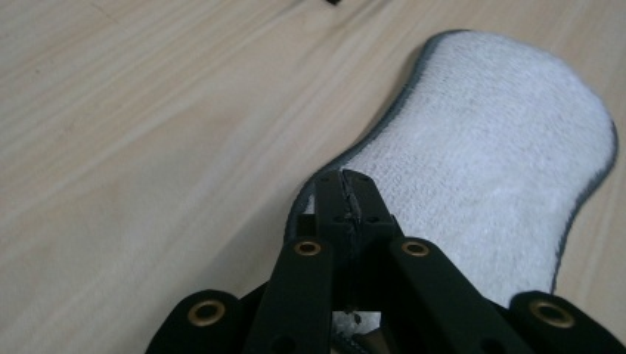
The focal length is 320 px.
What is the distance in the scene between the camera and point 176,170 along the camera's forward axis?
13.0 centimetres

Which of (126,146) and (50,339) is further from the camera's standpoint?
(126,146)

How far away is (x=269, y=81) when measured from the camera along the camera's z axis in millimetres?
151

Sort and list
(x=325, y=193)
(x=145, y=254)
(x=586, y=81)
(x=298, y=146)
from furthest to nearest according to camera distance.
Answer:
1. (x=586, y=81)
2. (x=298, y=146)
3. (x=145, y=254)
4. (x=325, y=193)

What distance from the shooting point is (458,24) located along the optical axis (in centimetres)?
18.0

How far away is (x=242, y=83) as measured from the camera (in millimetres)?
149

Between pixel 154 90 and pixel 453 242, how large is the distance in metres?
0.14

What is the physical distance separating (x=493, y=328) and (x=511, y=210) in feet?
0.35

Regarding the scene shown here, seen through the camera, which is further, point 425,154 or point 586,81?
point 586,81

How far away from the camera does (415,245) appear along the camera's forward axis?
73 mm

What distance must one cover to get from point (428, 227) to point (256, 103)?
92 mm

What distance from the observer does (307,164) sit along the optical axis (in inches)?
5.43

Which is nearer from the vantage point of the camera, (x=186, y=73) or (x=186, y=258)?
(x=186, y=258)

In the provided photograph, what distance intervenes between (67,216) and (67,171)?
18mm

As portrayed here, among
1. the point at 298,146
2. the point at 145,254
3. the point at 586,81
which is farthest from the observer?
the point at 586,81

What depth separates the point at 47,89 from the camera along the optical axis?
5.41 inches

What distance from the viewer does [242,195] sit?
0.425 ft

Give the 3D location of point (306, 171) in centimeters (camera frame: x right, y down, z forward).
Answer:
(-0.3, -0.2, 13.6)

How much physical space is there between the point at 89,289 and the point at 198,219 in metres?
0.04

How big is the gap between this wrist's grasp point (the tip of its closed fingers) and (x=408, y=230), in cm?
2.8

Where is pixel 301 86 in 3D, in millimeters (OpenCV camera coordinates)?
(-5, -43, 152)

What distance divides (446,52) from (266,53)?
9.4 cm

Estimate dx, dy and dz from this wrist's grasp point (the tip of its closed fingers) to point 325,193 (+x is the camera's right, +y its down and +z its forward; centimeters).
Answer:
(-0.6, -0.3, -2.1)

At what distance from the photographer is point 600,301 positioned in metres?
0.13

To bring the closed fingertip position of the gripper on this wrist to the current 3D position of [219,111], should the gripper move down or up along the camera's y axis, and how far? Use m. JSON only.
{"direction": "up", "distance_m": 0.037}

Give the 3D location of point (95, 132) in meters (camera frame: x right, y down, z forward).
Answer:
(-0.091, -0.019, 0.133)

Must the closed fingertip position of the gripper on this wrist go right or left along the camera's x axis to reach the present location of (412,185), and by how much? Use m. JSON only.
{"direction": "right", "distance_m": 0.033}
